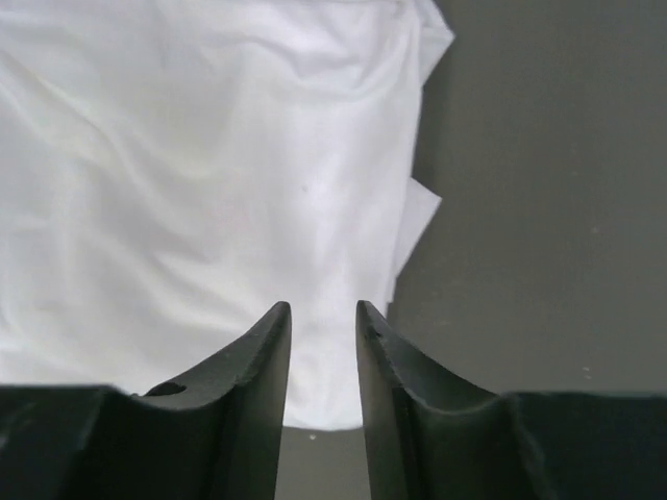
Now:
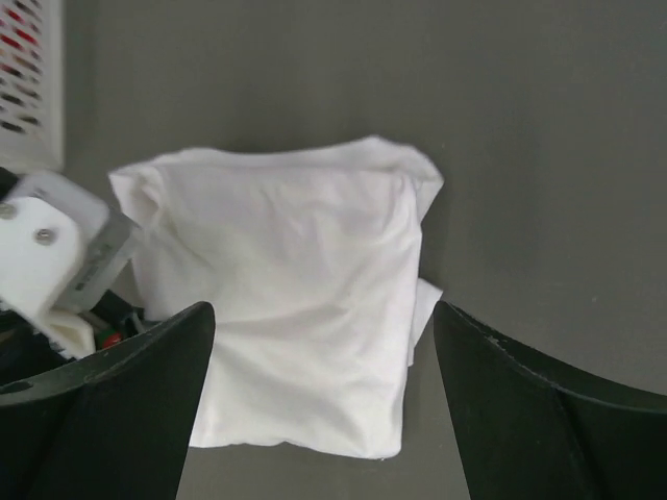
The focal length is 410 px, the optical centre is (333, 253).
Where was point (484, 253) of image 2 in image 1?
[493, 146]
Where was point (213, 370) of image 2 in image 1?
[76, 304]
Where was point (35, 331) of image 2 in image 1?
out of view
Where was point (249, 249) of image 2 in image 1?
[141, 106]
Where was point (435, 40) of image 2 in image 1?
out of view
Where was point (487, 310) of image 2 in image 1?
[490, 226]
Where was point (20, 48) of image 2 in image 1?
out of view
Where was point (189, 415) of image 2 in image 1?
on the gripper
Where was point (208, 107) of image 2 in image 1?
out of view
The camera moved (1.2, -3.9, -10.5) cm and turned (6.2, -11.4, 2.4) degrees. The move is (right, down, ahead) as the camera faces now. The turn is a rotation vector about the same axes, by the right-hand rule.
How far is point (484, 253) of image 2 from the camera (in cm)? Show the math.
Match in image 1: (493, 146)
Lens distortion: small
Corrected for the turn = (493, 146) rotated by (-6.2, 11.4, -2.4) degrees = (587, 175)
Parallax in x = 587 − 484 = 103 px
Pixels from centre = 587 − 333 = 254 px
Depth = (focal length × move right − pixels from centre × move ahead) / parallax = (410 × 1.2 − 254 × (-10.5)) / 103 = (492 − (-2667)) / 103 = 3159 / 103 = 30.7 cm
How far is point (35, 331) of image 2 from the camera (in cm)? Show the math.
Match in image 1: out of view, so can't triangulate
Depth by eye ≈ 16.9 cm
